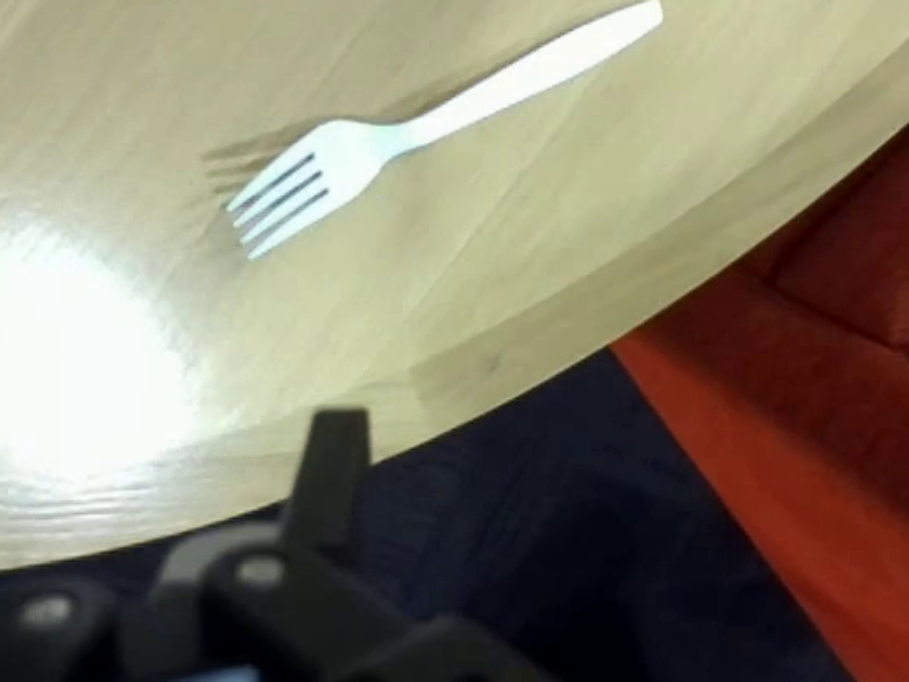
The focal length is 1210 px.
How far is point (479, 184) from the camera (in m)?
0.391
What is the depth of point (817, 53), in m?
0.433
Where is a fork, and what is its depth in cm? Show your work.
Pixel: (327, 168)
Opposite edges: (233, 223), (582, 24)
Size in the image = √((582 − 233)² + (223 − 24)²) = 402 px
Real size ≈ 12.8 cm
Depth = focal length × real size ÷ size in the image = 1210 × 12.8 ÷ 402 = 38.5 cm
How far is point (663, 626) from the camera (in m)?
1.302
